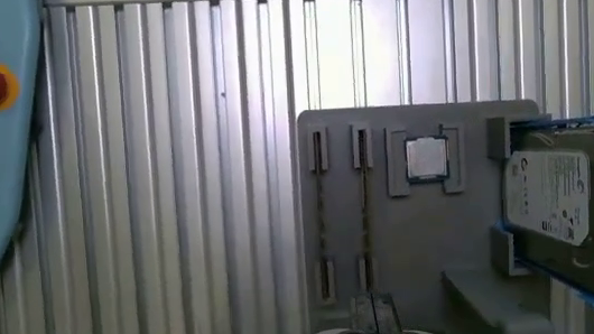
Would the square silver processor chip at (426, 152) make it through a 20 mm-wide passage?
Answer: Nope
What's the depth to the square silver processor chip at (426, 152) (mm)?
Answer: 364 mm
